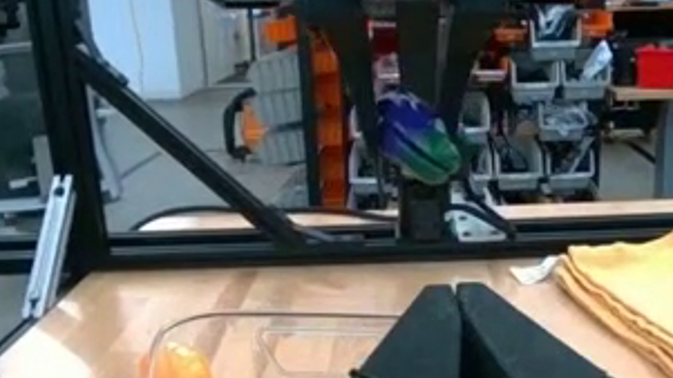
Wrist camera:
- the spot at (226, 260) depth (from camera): 0.68 m.
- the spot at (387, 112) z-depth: 0.33 m.
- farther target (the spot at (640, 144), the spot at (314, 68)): The spot at (640, 144).
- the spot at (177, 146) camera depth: 0.66 m.
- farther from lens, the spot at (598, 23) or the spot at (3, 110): The spot at (3, 110).
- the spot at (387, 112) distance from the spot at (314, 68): 1.64 m.
